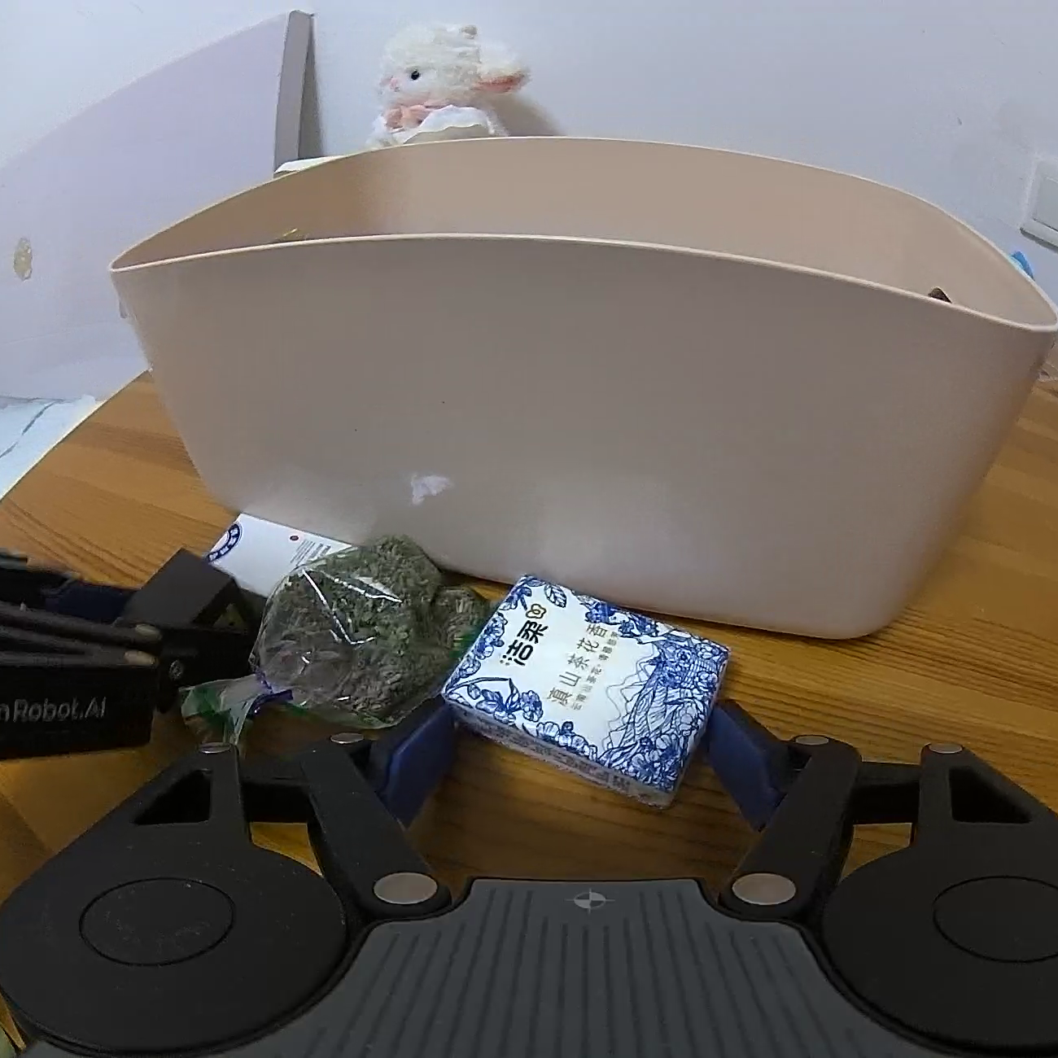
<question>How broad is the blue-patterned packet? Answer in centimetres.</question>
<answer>~6.2 cm</answer>
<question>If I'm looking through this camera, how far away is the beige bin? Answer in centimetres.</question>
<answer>~11.5 cm</answer>
